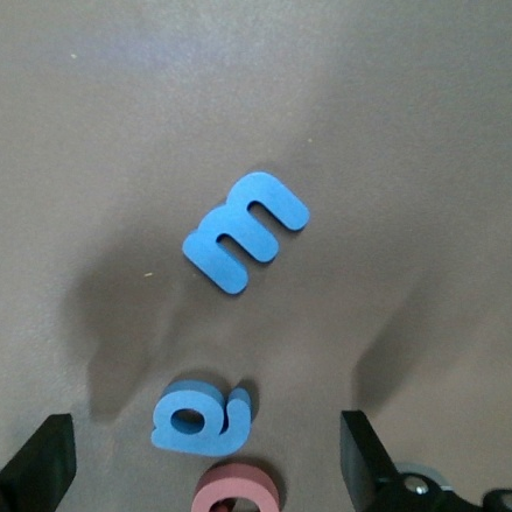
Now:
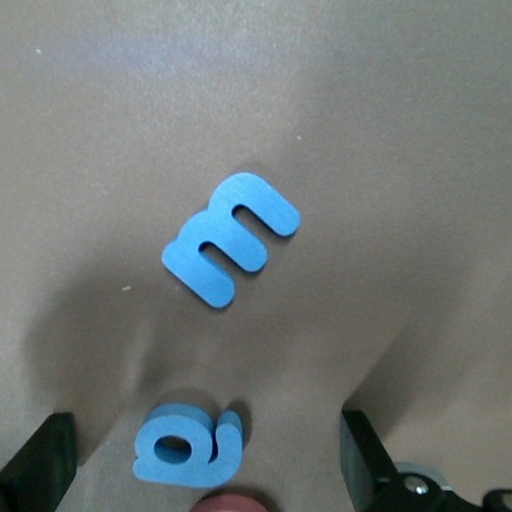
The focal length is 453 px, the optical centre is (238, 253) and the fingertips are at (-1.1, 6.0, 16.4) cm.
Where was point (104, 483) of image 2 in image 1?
[123, 451]
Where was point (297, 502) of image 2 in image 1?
[299, 472]
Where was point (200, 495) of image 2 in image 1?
[211, 462]
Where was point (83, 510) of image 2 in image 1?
[103, 475]
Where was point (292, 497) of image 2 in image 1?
[294, 467]
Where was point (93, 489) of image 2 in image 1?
[114, 456]
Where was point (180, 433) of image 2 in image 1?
[195, 407]
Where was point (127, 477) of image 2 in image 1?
[145, 446]
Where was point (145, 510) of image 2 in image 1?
[160, 475]
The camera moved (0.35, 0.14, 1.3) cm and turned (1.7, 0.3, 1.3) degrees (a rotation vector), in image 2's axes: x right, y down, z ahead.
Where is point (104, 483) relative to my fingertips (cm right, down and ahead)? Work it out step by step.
In image 1: (123, 451)
Lens distortion: small
Corrected for the turn = (123, 451) rotated by (-1.7, -0.3, -1.3) degrees = (124, 470)
Disparity in x = 124 - 104 = 20 px
Pixels from centre = 124 - 238 = -114 px
Depth = (focal length · move right - pixels from centre · move ahead) / disparity = (453 · 0.35 - (-114) · 1.3) / 20 = (158.55 - (-148.2)) / 20 = 306.75 / 20 = 15.3 cm
Right of the camera = (x - centre x) · depth / focal length = (104 - 238) · 15.3 / 453 = -4.5 cm
Down from the camera = (y - centre y) · depth / focal length = (483 - 253) · 15.3 / 453 = 7.8 cm
Offset = (right, down, depth) - fingertips = (-4.5, 7.8, 15.3) - (-1.1, 6.0, 16.4) = (-3.4, 1.8, -1.1) cm
Between the fingers? maybe
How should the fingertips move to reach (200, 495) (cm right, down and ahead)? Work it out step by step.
In image 1: (211, 462)
Lens distortion: small
Corrected for the turn = (211, 462) rotated by (-1.7, -0.3, -1.3) degrees = (213, 479)
Disparity in y = 479 - 495 = -16 px
Pixels from centre = 479 - 253 = 226 px
Depth = (focal length · move down - pixels from centre · move ahead) / disparity = (453 · 0.14 - 226 · 1.3) / (-16) = (63.42 - 293.8) / (-16) = -230.38 / (-16) = 14.4 cm
Right of the camera = (x - centre x) · depth / focal length = (200 - 238) · 14.4 / 453 = -1.2 cm
Down from the camera = (y - centre y) · depth / focal length = (495 - 253) · 14.4 / 453 = 7.7 cm
Offset = (right, down, depth) - fingertips = (-1.2, 7.7, 14.4) - (-1.1, 6.0, 16.4) = (-0.1, 1.7, -2.0) cm
Between the fingers? maybe
